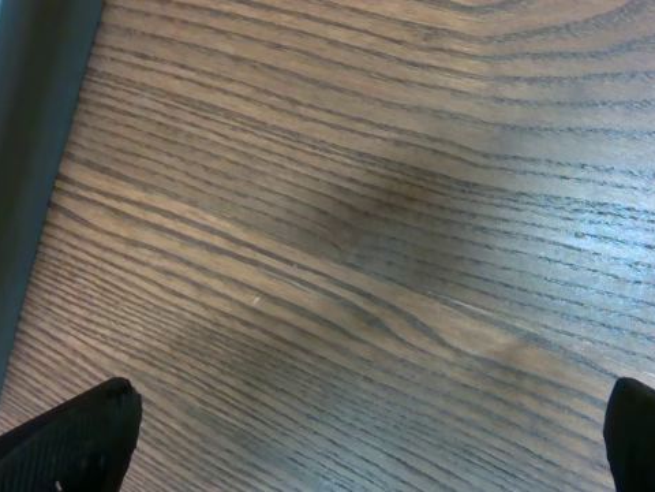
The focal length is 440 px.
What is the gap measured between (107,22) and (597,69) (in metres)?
0.196

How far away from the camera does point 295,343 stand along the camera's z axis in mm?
163

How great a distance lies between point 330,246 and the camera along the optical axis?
161 mm

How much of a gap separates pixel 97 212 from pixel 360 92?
0.122 metres

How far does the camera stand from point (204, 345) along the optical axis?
0.576 ft

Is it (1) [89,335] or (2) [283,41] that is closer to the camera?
(2) [283,41]

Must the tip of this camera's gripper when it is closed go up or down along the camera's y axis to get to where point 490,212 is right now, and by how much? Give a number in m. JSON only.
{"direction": "up", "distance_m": 0.045}

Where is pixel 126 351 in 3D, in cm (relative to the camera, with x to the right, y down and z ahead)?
(-8.2, 4.3, 18.7)

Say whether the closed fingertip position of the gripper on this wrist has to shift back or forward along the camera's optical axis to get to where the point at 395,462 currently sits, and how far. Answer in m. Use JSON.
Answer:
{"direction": "forward", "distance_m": 0.055}

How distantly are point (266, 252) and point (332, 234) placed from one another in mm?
27

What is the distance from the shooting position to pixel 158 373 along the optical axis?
0.182 meters

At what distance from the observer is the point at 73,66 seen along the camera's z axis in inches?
7.54

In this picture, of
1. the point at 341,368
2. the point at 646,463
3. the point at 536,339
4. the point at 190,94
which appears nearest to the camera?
the point at 646,463

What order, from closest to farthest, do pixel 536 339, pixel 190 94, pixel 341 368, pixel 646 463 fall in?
pixel 646 463 → pixel 536 339 → pixel 341 368 → pixel 190 94

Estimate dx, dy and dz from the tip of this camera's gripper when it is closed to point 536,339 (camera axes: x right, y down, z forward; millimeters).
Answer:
(60, -4, 42)

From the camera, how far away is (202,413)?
0.174 meters

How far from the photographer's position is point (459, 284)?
145mm

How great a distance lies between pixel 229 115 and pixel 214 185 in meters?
0.028

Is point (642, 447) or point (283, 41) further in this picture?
point (283, 41)

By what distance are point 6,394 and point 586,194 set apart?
24.9 centimetres

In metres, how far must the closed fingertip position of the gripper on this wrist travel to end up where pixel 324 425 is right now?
0.071

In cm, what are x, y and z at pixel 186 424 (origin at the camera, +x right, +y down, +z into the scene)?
(-5.5, 6.9, 17.7)

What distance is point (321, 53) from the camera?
16.6 cm

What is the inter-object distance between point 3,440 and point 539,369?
0.440 ft

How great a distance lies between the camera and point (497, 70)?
0.474 feet

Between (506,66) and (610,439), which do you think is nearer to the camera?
(610,439)

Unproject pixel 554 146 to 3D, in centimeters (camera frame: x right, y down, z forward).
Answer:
(7.4, -3.2, 13.8)
